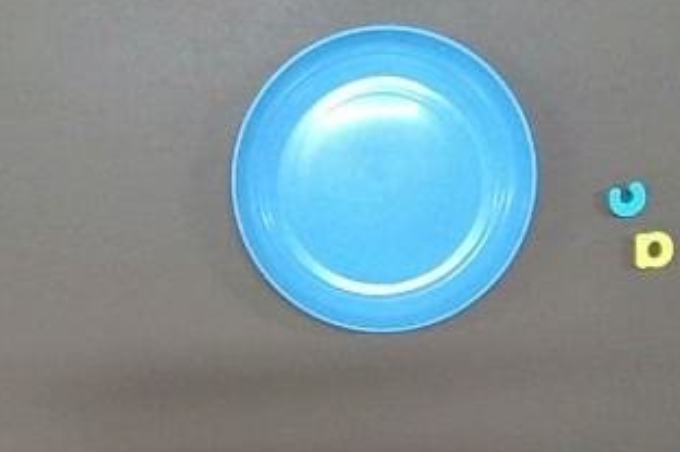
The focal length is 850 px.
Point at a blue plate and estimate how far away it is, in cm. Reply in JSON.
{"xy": [385, 177], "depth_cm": 56.6}
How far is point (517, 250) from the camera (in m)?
0.553
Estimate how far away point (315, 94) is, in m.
0.553
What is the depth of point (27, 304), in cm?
58.5
